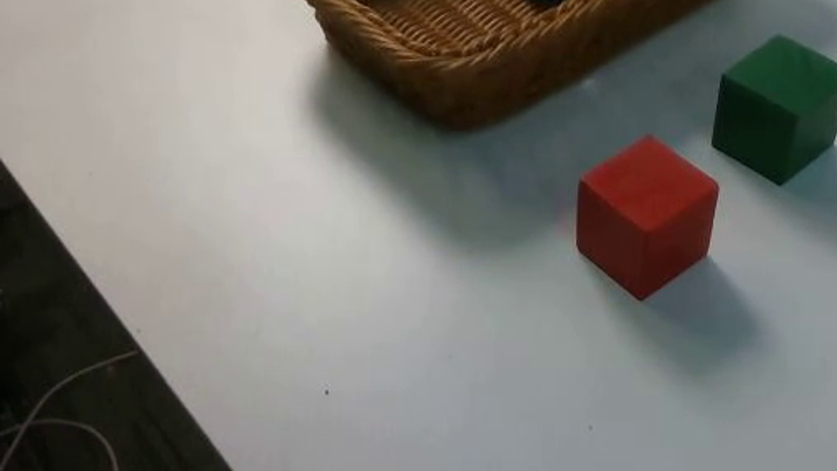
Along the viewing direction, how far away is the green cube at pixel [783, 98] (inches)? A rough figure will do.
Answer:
20 in.
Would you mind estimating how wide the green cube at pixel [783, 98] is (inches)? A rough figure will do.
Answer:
3 in.
